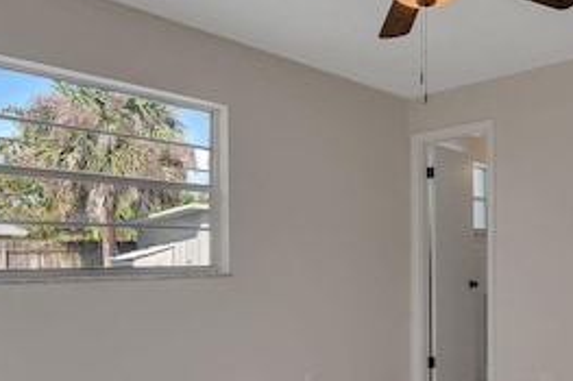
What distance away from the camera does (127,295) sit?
114 inches

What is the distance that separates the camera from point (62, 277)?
2.75m

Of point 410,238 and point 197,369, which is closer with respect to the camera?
point 197,369

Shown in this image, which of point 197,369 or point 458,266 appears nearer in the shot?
point 197,369

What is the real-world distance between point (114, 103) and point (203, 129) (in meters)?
0.48

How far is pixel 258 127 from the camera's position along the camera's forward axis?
3.49 metres

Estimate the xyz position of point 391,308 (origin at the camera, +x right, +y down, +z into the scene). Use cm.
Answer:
(80, 90, 403)

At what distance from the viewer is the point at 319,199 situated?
3.72 m

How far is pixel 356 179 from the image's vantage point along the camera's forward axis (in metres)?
3.95

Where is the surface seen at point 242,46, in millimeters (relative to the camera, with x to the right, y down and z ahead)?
(-207, -797, 3500)

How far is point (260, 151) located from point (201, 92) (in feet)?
1.50

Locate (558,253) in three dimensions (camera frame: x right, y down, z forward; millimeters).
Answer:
(1734, 391, 3238)

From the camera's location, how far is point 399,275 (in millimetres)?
4133

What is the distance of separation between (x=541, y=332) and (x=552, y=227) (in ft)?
2.26

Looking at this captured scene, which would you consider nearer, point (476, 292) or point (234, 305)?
point (234, 305)

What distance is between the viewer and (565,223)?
127 inches

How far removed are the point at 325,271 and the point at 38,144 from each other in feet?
5.78

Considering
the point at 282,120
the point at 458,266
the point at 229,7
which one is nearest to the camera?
the point at 229,7

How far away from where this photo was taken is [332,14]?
9.70ft

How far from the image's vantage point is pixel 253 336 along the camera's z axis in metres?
3.29

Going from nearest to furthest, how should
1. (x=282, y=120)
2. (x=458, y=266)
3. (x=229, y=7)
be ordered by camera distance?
1. (x=229, y=7)
2. (x=282, y=120)
3. (x=458, y=266)

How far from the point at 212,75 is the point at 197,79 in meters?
0.10

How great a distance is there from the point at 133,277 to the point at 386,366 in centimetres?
200
